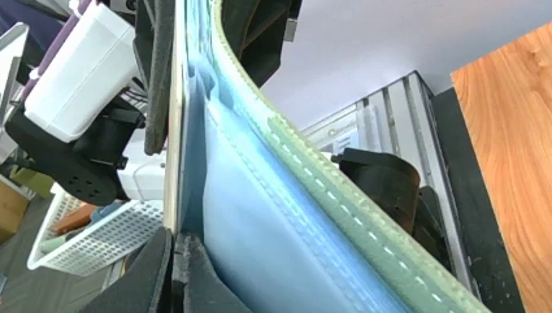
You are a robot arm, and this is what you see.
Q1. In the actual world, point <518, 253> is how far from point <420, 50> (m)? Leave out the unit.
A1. 0.326

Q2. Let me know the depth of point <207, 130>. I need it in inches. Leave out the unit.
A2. 4.8

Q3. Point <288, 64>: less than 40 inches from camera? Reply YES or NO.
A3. YES

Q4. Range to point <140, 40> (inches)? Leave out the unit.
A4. 8.7

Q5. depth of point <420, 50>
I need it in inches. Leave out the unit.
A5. 29.6

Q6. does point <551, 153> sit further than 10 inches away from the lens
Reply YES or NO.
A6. YES

